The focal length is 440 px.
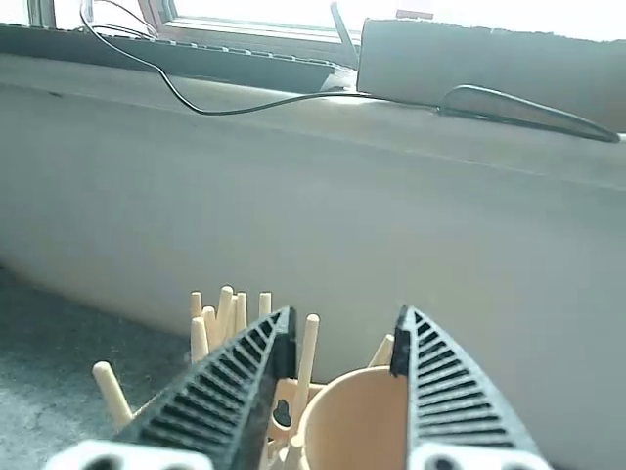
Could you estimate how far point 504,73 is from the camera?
28.3 centimetres

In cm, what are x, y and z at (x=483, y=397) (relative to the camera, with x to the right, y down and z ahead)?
(3.3, 3.3, 9.1)

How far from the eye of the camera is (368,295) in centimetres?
39.8

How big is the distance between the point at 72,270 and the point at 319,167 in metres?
0.356

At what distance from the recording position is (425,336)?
114mm

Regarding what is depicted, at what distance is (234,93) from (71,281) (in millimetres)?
346

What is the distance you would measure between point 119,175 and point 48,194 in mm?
119

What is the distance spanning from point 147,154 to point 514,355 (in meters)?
0.386

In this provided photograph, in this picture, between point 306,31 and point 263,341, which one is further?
point 306,31

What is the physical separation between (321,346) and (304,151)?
0.621 ft

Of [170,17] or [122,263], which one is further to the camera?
[170,17]

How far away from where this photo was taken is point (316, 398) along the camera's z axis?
6.49 inches

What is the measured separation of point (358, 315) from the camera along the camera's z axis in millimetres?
407

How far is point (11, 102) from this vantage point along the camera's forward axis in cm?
49.1

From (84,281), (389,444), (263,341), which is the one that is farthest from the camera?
(84,281)

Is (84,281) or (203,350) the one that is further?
(84,281)

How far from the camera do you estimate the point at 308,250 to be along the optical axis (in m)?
0.406

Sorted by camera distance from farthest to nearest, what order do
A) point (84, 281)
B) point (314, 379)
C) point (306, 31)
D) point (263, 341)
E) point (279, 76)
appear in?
1. point (306, 31)
2. point (84, 281)
3. point (314, 379)
4. point (279, 76)
5. point (263, 341)

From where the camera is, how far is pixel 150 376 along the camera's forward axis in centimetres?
43.1

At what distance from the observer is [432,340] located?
0.112m

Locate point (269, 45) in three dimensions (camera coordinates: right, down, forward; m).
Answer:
(-0.091, -0.315, 0.733)

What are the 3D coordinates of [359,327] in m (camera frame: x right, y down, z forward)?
(0.033, 0.085, 0.410)

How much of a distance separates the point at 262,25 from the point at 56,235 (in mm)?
473
